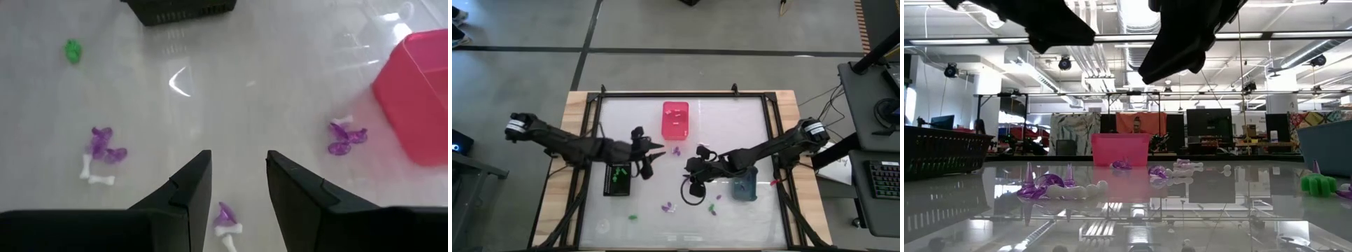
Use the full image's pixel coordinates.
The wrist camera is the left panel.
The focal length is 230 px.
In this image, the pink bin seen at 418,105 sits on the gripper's right.
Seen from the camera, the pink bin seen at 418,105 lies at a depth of 20.8 cm.
